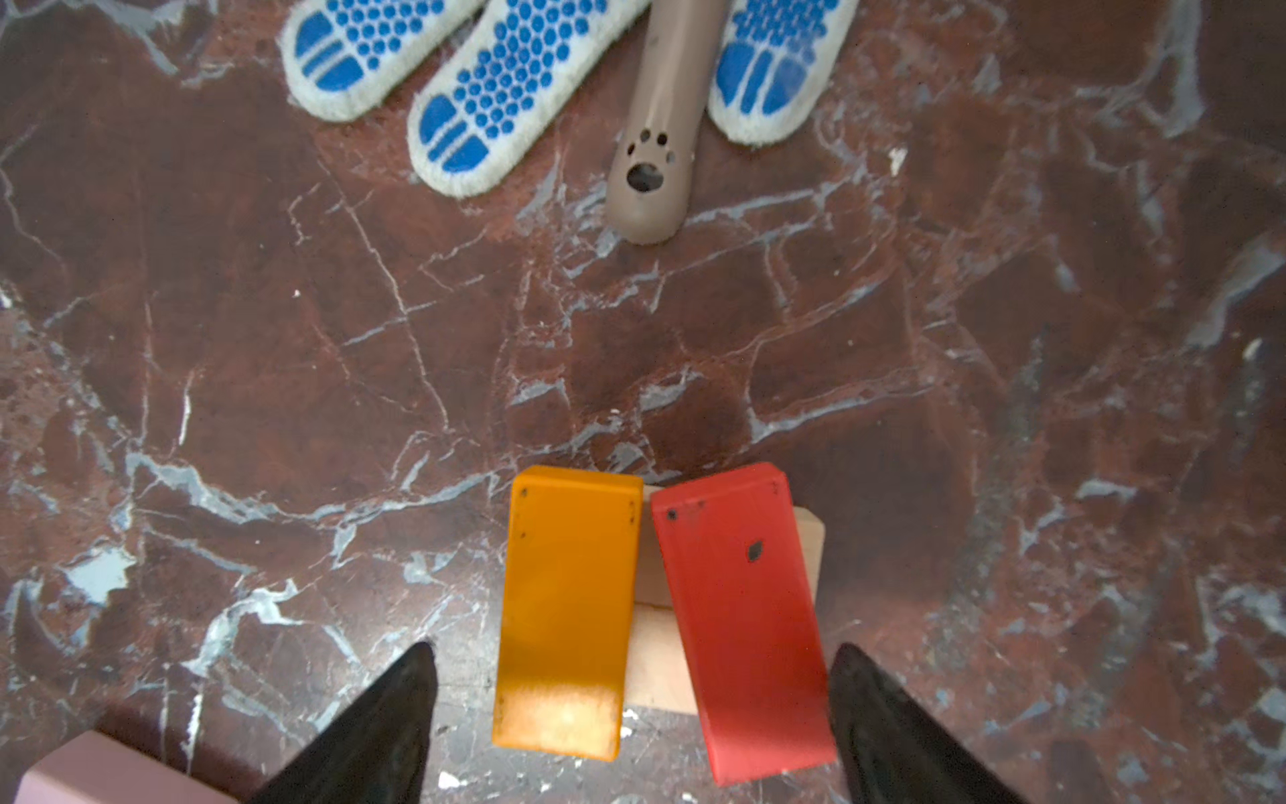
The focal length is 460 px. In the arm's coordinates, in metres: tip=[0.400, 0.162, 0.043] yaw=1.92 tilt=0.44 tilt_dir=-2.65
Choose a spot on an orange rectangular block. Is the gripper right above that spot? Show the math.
Orange rectangular block: pixel (573, 512)
Where the gripper would land: (623, 652)
Offset right in the image ≈ -0.011 m
Offset up in the image ≈ 0.029 m
Image right, in the arm's axes = (cos(yaw), sin(yaw)) = (cos(1.92), sin(1.92)) = (-0.342, 0.940)
Image up, in the arm's axes = (-sin(yaw), cos(yaw)) = (-0.940, -0.342)
Move = offset right × image right + offset up × image up = -0.011 × (-0.342, 0.940) + 0.029 × (-0.940, -0.342) = (-0.023, -0.020) m
Goal = tip + move = (0.400, 0.162) + (-0.023, -0.020) = (0.377, 0.142) m
Length of the move = √((-0.023)² + (-0.020)²) = 0.030 m
Lined up (within 0.02 m)? 0.030 ≥ 0.02, so no
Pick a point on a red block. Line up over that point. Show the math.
Red block: pixel (725, 517)
Where the gripper would land: (623, 652)
Offset right in the image ≈ 0.022 m
Offset up in the image ≈ 0.028 m
Image right, in the arm's axes = (cos(yaw), sin(yaw)) = (cos(1.92), sin(1.92)) = (-0.342, 0.940)
Image up, in the arm's axes = (-sin(yaw), cos(yaw)) = (-0.940, -0.342)
Move = offset right × image right + offset up × image up = 0.022 × (-0.342, 0.940) + 0.028 × (-0.940, -0.342) = (-0.034, 0.011) m
Goal = tip + move = (0.400, 0.162) + (-0.034, 0.011) = (0.366, 0.173) m
Length of the move = √((-0.034)² + 0.011²) = 0.036 m
Already lined up (within 0.02 m)? 0.036 ≥ 0.02, so no
